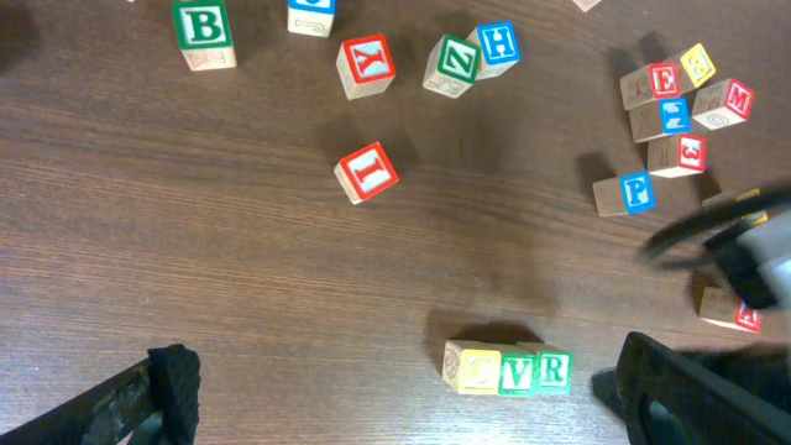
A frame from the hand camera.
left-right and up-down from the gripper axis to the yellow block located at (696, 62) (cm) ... 26.6 right / 4.5 up
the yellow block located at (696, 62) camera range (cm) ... 35.2
